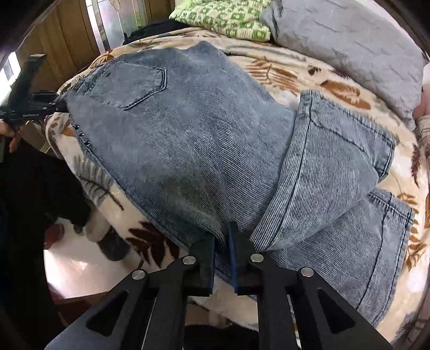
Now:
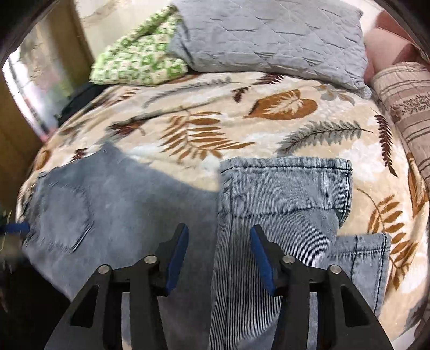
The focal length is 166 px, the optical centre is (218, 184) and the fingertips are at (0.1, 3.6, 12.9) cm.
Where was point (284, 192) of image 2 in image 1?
[347, 127]
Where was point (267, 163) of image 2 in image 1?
[337, 105]
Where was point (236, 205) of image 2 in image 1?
[314, 115]
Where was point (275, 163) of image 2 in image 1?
[342, 108]
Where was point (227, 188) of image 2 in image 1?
[307, 103]
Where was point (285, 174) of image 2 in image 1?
[348, 119]
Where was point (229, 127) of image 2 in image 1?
[303, 85]
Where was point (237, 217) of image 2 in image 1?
[313, 122]
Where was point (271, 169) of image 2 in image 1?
[339, 110]
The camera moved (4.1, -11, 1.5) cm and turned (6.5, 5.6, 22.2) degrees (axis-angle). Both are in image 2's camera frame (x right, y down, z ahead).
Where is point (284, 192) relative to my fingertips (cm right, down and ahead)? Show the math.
Same point in image 1: (347, 127)
Lens distortion: too large to triangulate
Depth ≈ 15.2 cm
Right of the camera ≈ 6.4 cm
Down from the camera ≈ 0.7 cm
Offset = (right, down, depth) - fingertips = (6.4, 0.7, 15.2) - (0.1, 3.6, 12.9) = (6.3, -2.9, 2.3) cm
Is that point where the fingertips would close? no
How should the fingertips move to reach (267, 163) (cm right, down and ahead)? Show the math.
Same point in image 1: (337, 105)
Lens distortion: too large to triangulate
Depth ≈ 16.5 cm
Right of the camera ≈ 5.1 cm
Down from the camera ≈ -2.2 cm
Offset = (right, down, depth) - fingertips = (5.1, -2.2, 16.5) - (0.1, 3.6, 12.9) = (5.0, -5.8, 3.6) cm
Is that point where the fingertips would close? no
